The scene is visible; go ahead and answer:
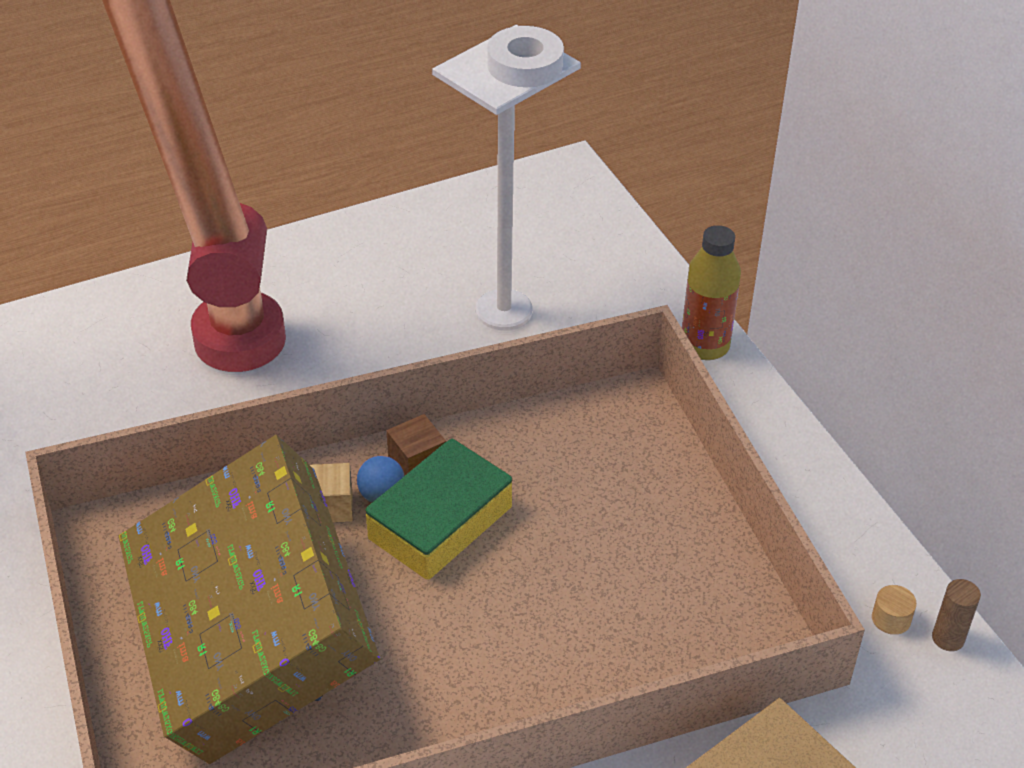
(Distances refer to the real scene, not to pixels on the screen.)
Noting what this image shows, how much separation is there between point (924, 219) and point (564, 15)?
6.848ft

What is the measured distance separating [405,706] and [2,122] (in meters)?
2.456

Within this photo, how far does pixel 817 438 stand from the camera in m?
1.541

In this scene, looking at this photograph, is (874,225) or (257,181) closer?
(874,225)

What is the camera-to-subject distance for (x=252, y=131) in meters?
3.415

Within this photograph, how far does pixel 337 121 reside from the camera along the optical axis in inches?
135.56

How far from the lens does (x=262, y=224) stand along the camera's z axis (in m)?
1.554

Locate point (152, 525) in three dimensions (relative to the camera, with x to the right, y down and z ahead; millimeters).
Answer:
(-299, 117, 1364)

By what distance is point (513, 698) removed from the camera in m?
1.329

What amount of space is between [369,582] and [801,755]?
1.306 ft

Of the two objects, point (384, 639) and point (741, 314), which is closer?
point (384, 639)

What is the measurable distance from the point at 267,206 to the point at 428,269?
5.264 feet

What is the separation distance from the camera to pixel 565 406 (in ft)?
5.127

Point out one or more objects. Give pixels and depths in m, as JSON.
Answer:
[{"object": "bottle", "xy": [712, 294], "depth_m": 1.553}]

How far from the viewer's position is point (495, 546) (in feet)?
4.727

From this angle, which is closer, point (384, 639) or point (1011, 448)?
point (384, 639)

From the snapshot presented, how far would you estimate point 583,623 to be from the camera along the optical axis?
4.538 ft

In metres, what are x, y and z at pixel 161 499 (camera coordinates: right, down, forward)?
(-0.315, 0.104, 1.475)
